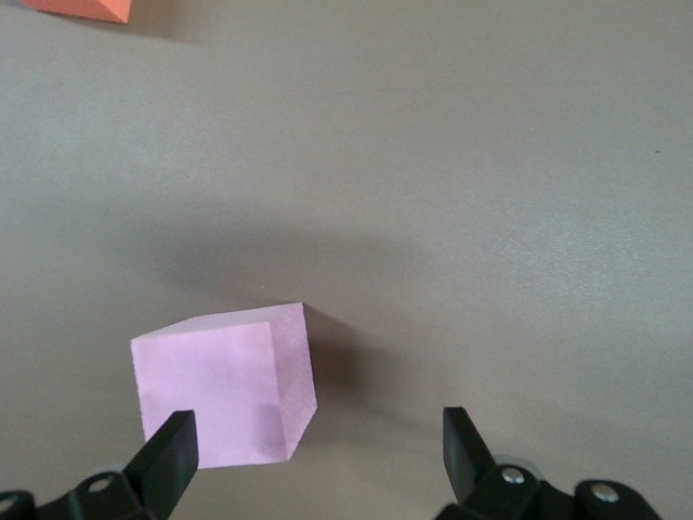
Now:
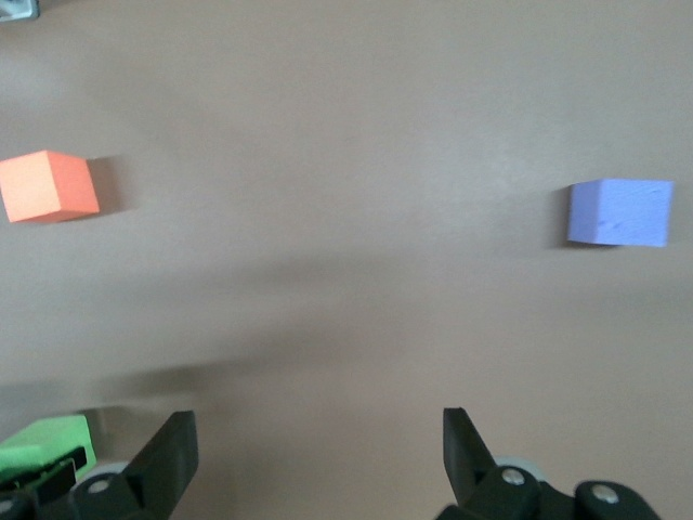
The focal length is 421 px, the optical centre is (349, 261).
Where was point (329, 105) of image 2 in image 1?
out of view
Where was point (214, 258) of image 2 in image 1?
[302, 201]
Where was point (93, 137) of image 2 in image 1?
out of view
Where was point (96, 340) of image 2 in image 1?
[10, 262]
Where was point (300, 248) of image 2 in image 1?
[485, 254]
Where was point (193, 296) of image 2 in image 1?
[227, 257]
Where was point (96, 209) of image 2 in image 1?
[112, 8]
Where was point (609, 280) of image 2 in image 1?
out of view
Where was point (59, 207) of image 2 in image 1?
out of view
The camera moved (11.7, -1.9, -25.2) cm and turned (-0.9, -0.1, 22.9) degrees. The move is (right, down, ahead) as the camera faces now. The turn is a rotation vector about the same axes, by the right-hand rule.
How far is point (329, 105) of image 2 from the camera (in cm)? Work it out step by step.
Same point in image 1: out of view, so can't triangulate
Estimated depth ~ 44.9 cm
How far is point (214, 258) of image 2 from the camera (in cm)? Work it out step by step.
Same point in image 1: (302, 201)
Lens distortion: small
Corrected for the turn = (302, 201) rotated by (0.9, 0.1, -22.9) degrees = (282, 217)
Shift in x = 282 - 214 = 68 px
Pixels from centre = 282 - 349 = -67 px
Depth = (focal length * move right - pixels from centre * move ahead) / shift = (421 * 11.7 - (-67) * (-25.2)) / 68 = (4925.7 - 1688.4) / 68 = 3237.3 / 68 = 47.6 cm
